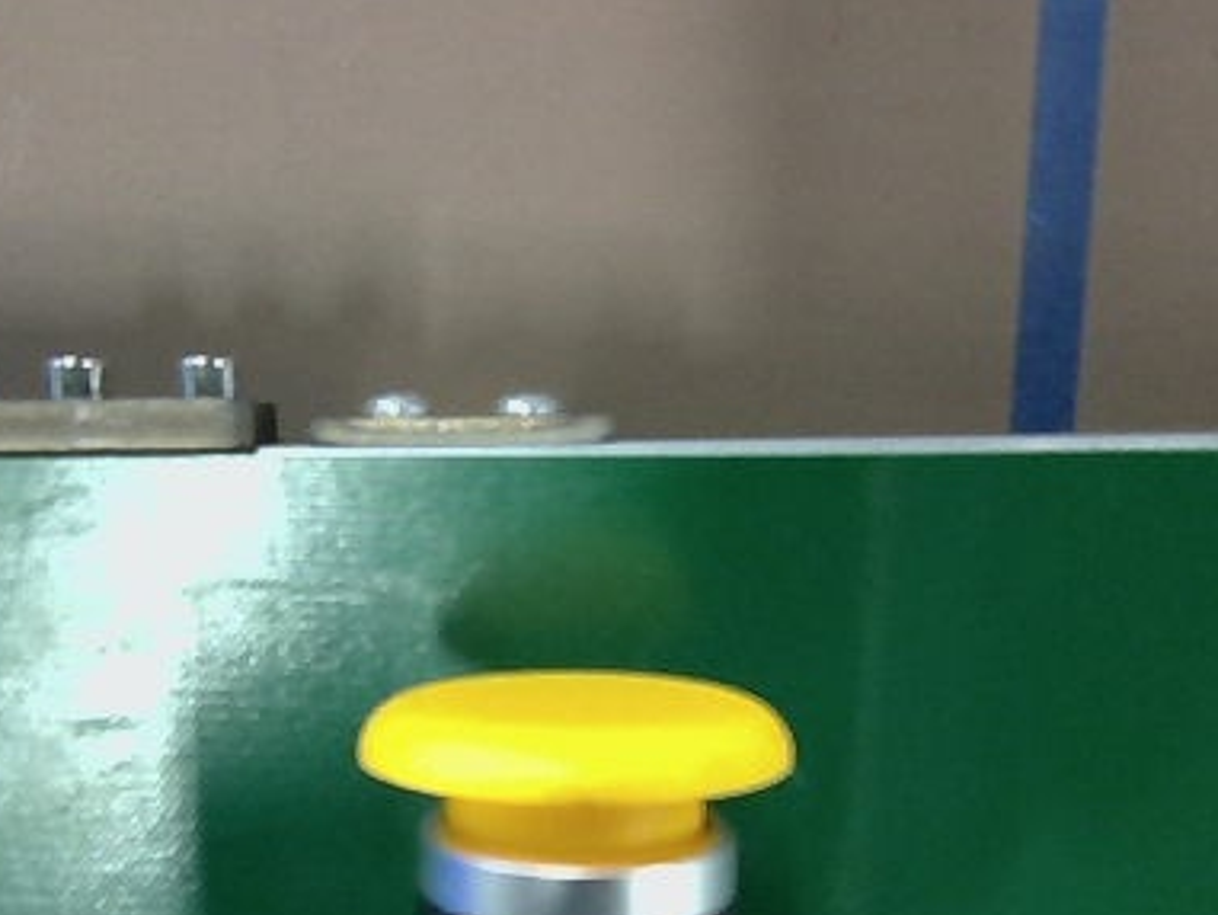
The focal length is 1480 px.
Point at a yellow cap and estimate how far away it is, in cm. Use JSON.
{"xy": [551, 766], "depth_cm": 13.5}
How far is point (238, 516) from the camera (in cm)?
16.8
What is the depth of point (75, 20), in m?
0.220
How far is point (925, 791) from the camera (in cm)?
17.6
